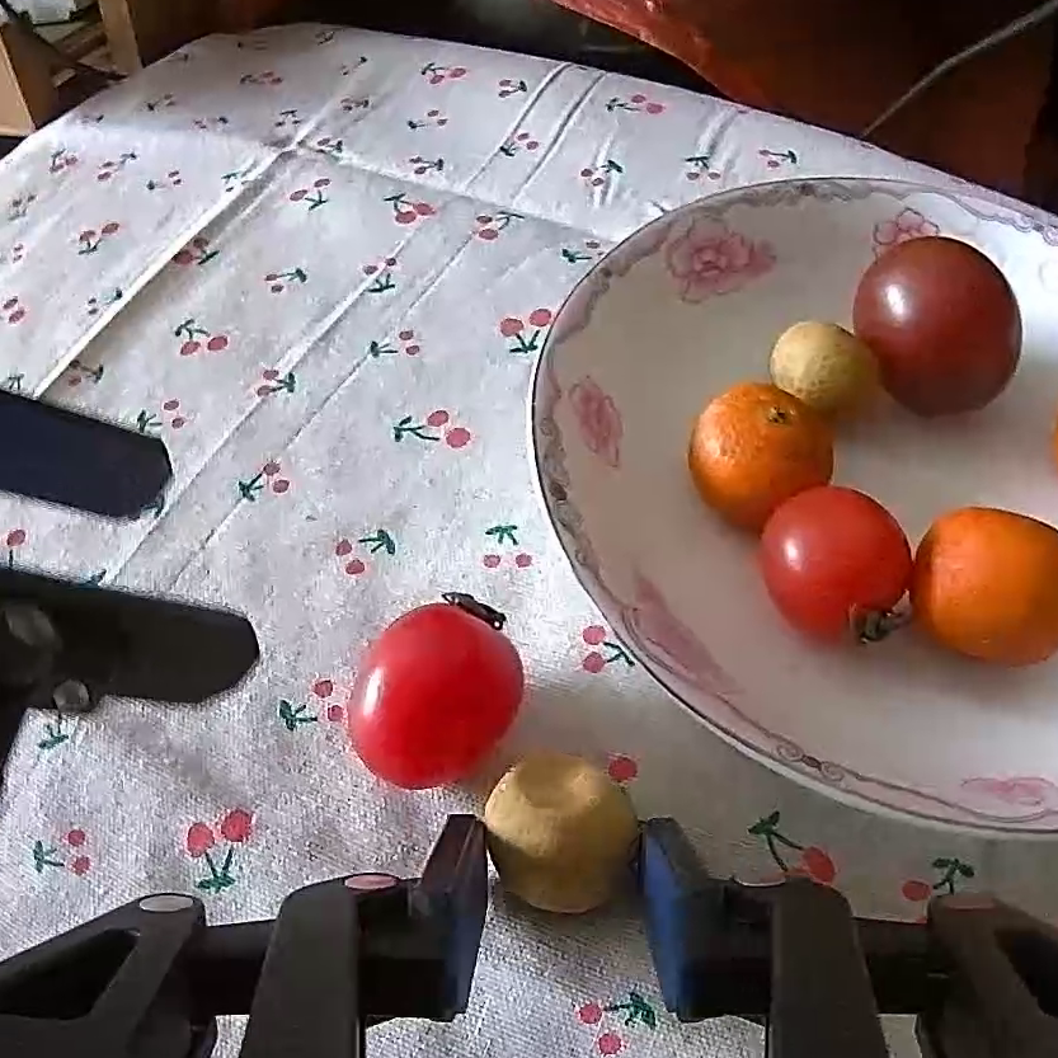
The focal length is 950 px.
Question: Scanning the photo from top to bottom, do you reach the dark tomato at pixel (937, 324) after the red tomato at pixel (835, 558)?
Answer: no

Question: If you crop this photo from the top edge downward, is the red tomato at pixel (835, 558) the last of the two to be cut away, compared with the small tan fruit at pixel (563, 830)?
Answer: no

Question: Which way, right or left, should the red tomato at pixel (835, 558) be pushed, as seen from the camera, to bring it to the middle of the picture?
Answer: left

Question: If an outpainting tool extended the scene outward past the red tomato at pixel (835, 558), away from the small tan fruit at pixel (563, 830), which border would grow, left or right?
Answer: right

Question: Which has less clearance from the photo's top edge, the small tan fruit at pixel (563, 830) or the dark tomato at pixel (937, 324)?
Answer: the dark tomato

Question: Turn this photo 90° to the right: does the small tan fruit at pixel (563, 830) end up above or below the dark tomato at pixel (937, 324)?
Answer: above

